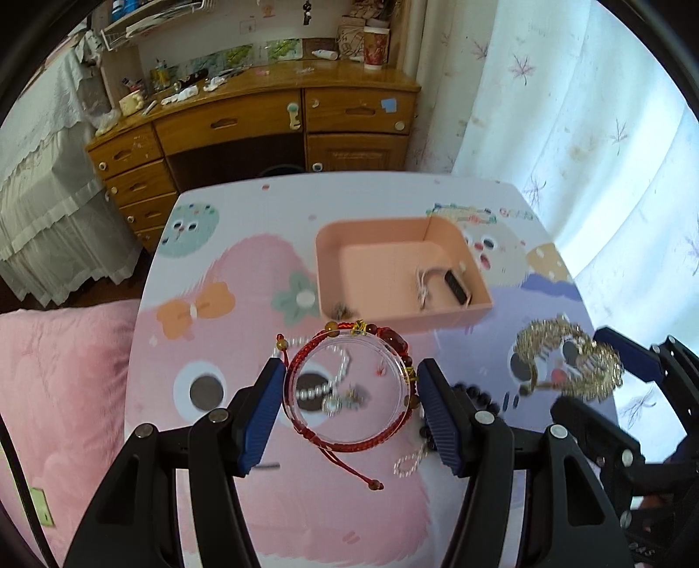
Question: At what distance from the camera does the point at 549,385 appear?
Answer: 25.1 centimetres

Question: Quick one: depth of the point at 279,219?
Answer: 36.1 centimetres

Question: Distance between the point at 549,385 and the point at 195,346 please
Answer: 42.3 centimetres

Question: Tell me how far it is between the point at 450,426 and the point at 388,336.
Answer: 5.9 centimetres

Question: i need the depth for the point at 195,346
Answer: 26.3 centimetres

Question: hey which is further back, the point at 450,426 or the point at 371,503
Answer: the point at 371,503

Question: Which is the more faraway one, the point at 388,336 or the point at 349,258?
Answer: the point at 349,258

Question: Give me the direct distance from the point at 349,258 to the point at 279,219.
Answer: 12.1 centimetres

